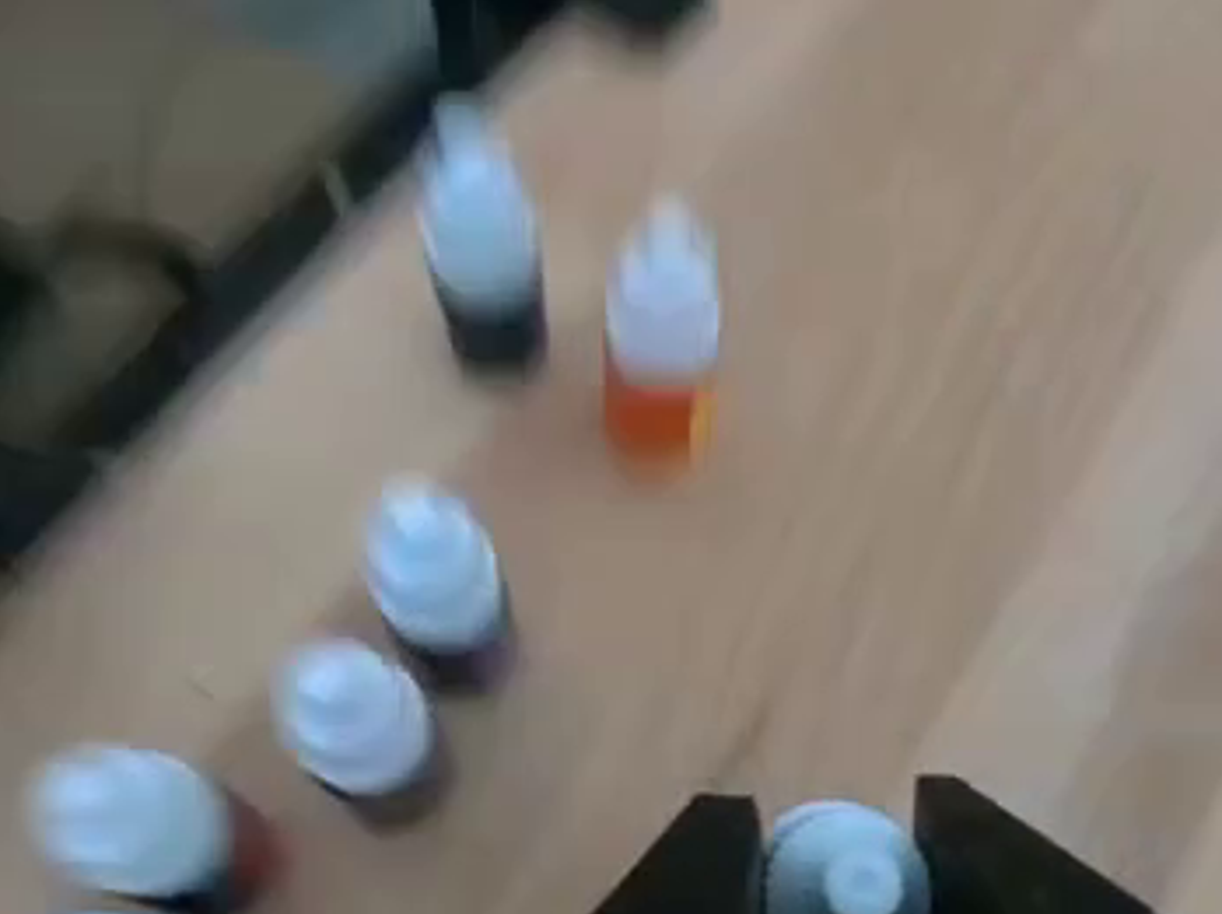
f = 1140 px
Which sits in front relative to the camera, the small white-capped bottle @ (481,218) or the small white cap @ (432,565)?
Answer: The small white cap.
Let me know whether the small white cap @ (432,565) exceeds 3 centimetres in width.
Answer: No.
